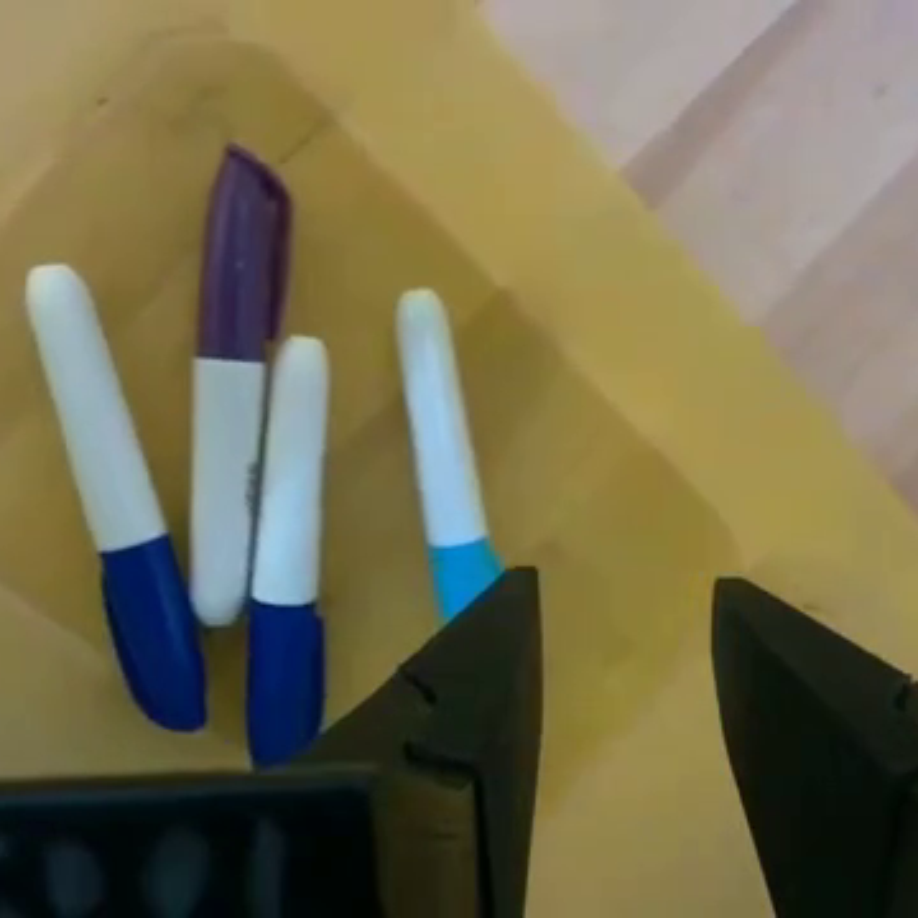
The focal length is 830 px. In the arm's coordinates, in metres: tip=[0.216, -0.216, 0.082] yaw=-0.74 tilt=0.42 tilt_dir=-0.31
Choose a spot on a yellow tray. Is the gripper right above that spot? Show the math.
Yellow tray: at (582, 460)
Spot straight below the gripper: (492, 506)
Gap right in the image ≈ 0.022 m
Gap up in the image ≈ 0.007 m
Image right, in the arm's axes = (cos(yaw), sin(yaw)) = (cos(-0.74), sin(-0.74)) = (0.738, -0.674)
Image up, in the arm's axes = (-sin(yaw), cos(yaw)) = (0.674, 0.738)
Move = gap right · image right + gap up · image up = 0.022 · (0.738, -0.674) + 0.007 · (0.674, 0.738) = (0.021, -0.010) m
Goal = tip + move = (0.216, -0.216) + (0.021, -0.010) = (0.237, -0.226) m
Length of the move = √(0.021² + (-0.010)²) = 0.023 m
Lined up (within 0.02 m)? 0.023 ≥ 0.02, so no
